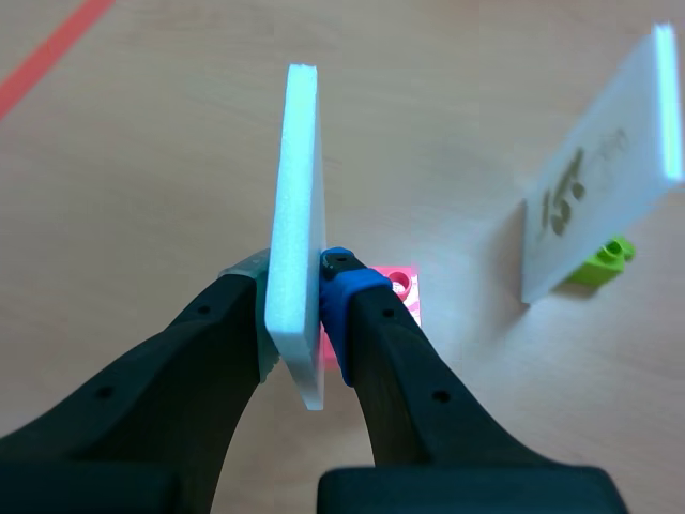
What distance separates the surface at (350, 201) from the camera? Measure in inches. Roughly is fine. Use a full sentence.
In this image, the depth of the surface at (350, 201) is roughly 9in.

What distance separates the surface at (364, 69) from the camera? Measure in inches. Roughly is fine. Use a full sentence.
In this image, the depth of the surface at (364, 69) is roughly 11in.

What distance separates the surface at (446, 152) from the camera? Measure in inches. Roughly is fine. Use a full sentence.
In this image, the depth of the surface at (446, 152) is roughly 10in.

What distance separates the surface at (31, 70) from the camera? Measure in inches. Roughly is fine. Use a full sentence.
In this image, the depth of the surface at (31, 70) is roughly 11in.

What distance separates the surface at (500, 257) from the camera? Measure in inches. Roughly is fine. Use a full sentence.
In this image, the depth of the surface at (500, 257) is roughly 9in.

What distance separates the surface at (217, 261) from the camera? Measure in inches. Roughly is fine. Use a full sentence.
In this image, the depth of the surface at (217, 261) is roughly 8in.

